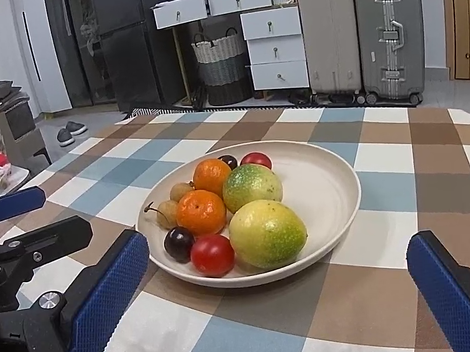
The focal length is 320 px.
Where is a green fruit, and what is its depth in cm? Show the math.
Location: (267, 232)
Opposite edges: (247, 262), (285, 206)
Size in the image = sqrt((285 - 247)^2 + (262 - 206)^2) = 68 px
True size ≈ 5.4 cm
Depth = focal length * true size / size in the image = 320 * 5.4 / 68 = 25.4 cm
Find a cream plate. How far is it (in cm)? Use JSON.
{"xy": [321, 186], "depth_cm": 34.6}
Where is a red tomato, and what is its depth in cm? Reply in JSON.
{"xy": [212, 253], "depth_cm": 24.6}
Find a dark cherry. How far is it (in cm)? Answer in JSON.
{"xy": [178, 241], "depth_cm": 26.3}
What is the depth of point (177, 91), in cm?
262.4
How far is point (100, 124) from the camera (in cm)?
255.8
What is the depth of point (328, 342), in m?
0.188
